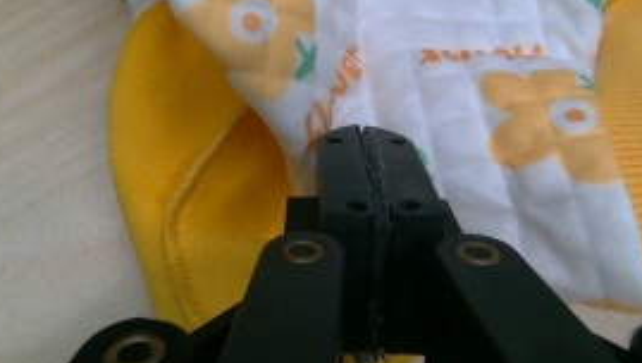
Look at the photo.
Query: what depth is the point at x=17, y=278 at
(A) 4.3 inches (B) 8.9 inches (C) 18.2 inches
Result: A
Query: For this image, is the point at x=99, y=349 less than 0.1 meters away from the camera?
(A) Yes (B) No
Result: A
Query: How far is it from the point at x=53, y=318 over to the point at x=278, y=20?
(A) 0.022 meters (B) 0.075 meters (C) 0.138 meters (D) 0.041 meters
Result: B
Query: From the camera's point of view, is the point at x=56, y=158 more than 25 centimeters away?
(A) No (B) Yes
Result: A
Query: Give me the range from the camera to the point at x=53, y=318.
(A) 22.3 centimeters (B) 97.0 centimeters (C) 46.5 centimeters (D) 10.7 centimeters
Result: D
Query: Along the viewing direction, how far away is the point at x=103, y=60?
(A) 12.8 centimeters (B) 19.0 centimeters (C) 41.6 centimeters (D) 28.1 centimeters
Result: A
